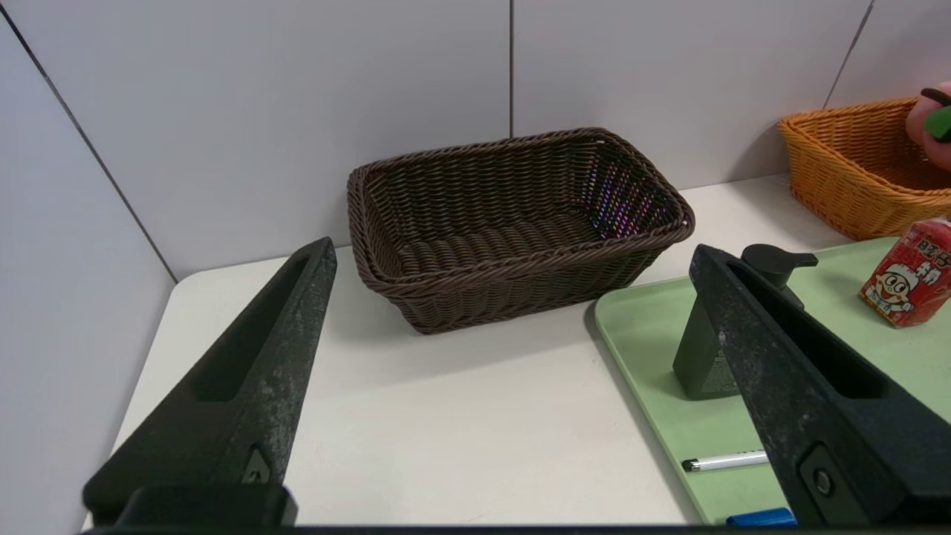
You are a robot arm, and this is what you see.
To line the red snack packet located at <906, 290> up vertically with the marker located at <747, 458> in the picture, must the red snack packet located at <906, 290> slide to the right?
no
Placing cropped thumbnails of the dark pump bottle located at <701, 368> and the red snack packet located at <906, 290> side by side in their original left-to-right order, which would be at the right end, the red snack packet located at <906, 290> or the dark pump bottle located at <701, 368>?
the red snack packet
Cutting away the image from the top down, is the dark pump bottle located at <701, 368> gone before the marker located at <747, 458>?
yes
